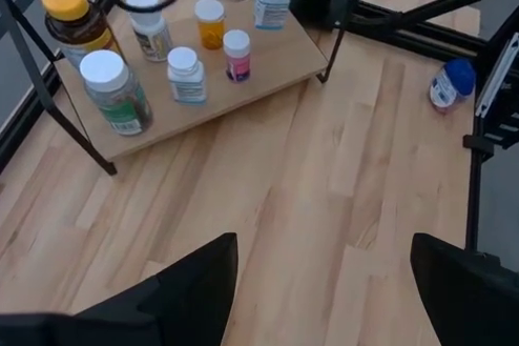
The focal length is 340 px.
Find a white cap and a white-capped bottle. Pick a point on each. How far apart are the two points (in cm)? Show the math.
White cap: pixel (105, 74), depth ≈ 40.0 cm
White-capped bottle: pixel (185, 66), depth ≈ 45.9 cm
Gap across the image ≈ 8.1 cm
Depth gap = 45.9 - 40.0 = 5.9 cm
Total distance = sqrt(gap across the image^2 + depth gap^2) = sqrt(8.1^2 + 5.9^2) = 10.0 cm
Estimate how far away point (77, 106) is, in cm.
50.9
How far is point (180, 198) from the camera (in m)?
0.524
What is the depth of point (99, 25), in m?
0.441
